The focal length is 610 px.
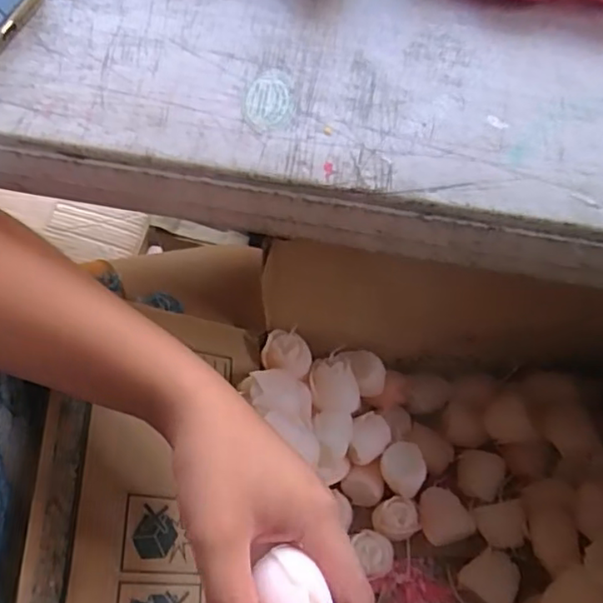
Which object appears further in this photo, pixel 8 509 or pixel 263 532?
pixel 8 509

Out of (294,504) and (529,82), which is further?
(529,82)

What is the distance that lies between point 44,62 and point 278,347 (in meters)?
0.250

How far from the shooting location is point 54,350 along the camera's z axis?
29.5 centimetres

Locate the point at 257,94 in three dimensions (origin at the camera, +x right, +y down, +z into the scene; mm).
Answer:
(-23, -106, 309)

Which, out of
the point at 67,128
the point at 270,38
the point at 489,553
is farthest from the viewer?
the point at 489,553

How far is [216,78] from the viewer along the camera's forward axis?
31.0 cm

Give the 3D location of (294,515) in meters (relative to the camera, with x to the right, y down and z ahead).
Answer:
(-0.004, 0.093, 0.267)

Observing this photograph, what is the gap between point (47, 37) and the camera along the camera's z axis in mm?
311

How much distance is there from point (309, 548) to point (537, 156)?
0.702 ft

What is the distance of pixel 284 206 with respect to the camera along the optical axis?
302mm

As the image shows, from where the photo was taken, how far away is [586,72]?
335 millimetres

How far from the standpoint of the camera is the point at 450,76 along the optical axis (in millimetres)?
324

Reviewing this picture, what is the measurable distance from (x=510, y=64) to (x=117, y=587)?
1.219 ft

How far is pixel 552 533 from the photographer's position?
49.1 centimetres

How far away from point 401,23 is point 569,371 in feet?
1.131

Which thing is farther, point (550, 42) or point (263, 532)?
point (550, 42)

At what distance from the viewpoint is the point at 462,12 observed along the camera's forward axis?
344 mm

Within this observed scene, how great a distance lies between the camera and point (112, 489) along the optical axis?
376 millimetres

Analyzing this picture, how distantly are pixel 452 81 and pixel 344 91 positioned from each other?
0.188 ft

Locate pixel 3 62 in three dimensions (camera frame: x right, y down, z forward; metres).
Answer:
(-0.154, -0.124, 0.300)

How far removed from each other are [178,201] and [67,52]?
98 mm

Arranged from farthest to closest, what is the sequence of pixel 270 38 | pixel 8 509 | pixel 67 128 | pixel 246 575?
pixel 8 509, pixel 270 38, pixel 67 128, pixel 246 575
